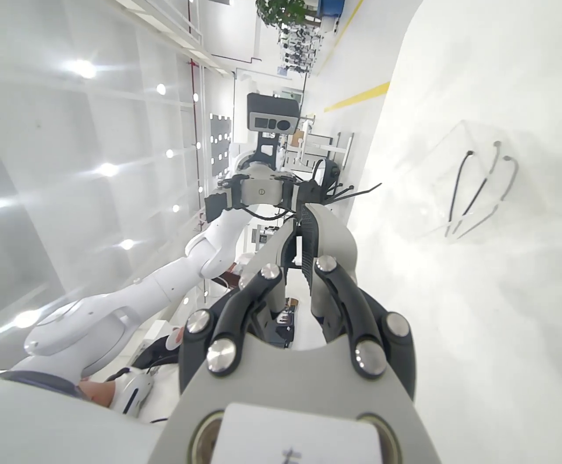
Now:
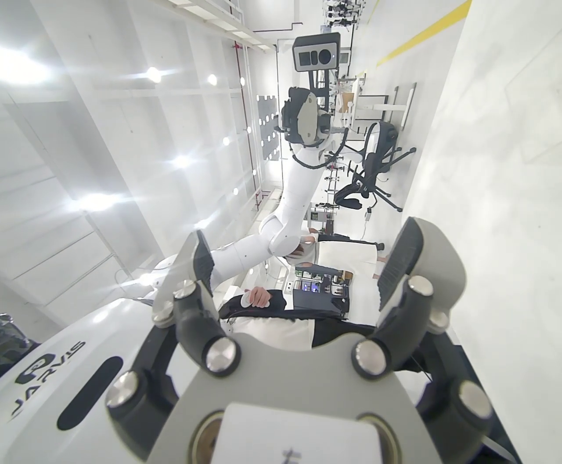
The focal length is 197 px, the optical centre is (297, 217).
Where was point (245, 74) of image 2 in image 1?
[199, 91]
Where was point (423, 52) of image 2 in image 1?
[359, 111]
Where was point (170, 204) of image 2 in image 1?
[81, 219]
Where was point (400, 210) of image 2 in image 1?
hidden
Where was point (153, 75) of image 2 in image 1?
[84, 69]
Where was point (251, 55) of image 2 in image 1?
[207, 75]
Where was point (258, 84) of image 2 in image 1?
[213, 103]
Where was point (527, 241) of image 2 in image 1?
[418, 296]
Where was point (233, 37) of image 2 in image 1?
[189, 55]
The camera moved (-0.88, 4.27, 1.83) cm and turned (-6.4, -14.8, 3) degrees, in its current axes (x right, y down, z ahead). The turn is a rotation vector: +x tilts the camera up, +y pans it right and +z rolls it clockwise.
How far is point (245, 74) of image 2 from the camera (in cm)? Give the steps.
In image 1: (199, 91)
Lens distortion: small
Without the rotation = (199, 91) rotated by (6.4, 14.8, -3) degrees = (245, 76)
Shift in y = 76 − 74 = 2 px, too small to triangulate
Depth by eye ≈ 553.5 cm
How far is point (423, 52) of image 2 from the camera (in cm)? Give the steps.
In image 1: (359, 111)
Lens distortion: small
Without the rotation = (359, 111) rotated by (6.4, 14.8, -3) degrees = (421, 59)
Shift in y = 59 − 52 = 7 px, too small to triangulate
Depth by eye ≈ 210.4 cm
